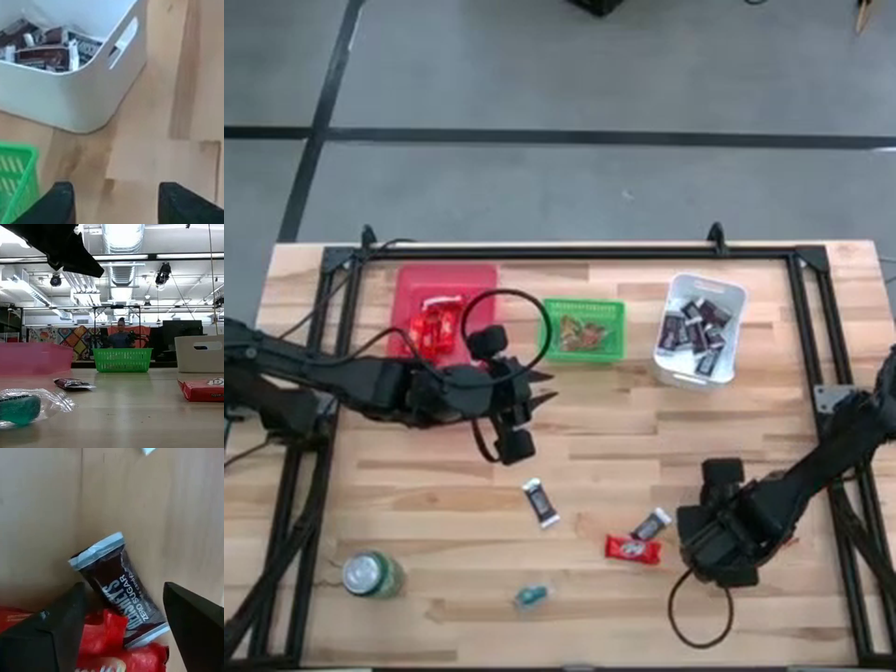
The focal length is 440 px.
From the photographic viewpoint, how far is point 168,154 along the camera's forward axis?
35.7 centimetres

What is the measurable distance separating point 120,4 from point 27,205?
0.687 ft

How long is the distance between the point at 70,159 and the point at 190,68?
0.474ft

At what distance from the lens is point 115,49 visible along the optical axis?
1.349 ft

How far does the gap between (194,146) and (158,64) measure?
107mm

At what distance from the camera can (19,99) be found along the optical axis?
384 millimetres

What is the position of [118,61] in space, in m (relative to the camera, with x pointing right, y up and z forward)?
(0.004, 0.042, 0.371)

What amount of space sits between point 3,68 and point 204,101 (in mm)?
174

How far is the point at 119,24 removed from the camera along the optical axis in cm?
35.2

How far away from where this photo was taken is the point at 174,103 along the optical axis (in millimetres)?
393

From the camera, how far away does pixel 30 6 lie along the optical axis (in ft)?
1.599

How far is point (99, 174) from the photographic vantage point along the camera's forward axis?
355 mm

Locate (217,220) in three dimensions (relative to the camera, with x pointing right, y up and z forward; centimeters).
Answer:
(2.0, -2.1, 8.3)

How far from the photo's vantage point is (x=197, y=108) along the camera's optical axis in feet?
1.258

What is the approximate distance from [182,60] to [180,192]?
33.9cm

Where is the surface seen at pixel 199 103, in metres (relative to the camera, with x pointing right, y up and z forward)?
(0.075, 0.007, 0.388)

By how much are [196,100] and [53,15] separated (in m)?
0.188

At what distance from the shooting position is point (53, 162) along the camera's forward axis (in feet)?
1.219
